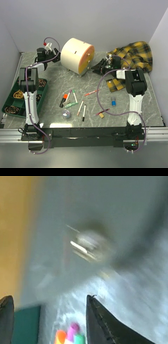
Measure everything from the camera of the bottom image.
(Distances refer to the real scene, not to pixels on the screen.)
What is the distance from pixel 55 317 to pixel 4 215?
0.368m

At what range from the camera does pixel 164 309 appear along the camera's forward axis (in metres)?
0.201

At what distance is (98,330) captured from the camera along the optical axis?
0.335ft

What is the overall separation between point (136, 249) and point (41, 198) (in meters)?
0.113

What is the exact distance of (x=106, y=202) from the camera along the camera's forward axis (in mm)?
155

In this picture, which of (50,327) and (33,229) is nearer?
(33,229)

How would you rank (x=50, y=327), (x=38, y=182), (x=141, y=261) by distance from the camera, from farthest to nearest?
(x=50, y=327) → (x=141, y=261) → (x=38, y=182)

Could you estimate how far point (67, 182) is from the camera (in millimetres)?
138

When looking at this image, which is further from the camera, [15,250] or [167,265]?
[167,265]

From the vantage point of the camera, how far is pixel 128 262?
24.2 cm

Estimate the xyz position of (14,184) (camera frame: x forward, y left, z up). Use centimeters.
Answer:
(12.9, 3.3, 3.6)

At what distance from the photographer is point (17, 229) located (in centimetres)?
15.0

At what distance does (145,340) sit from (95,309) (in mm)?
36

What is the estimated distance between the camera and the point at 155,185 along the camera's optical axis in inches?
6.31

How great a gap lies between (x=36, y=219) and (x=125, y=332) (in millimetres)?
81

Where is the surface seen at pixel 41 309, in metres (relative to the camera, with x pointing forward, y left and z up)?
(0.585, 0.091, -0.106)

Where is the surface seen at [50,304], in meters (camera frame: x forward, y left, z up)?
(0.514, 0.064, -0.085)

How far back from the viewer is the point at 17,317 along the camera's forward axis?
568 mm

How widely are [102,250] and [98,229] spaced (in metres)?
0.013

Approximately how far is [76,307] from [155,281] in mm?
183

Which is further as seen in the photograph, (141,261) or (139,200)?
(141,261)

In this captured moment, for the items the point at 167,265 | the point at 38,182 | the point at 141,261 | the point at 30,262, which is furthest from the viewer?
the point at 141,261

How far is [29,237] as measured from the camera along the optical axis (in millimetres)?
157
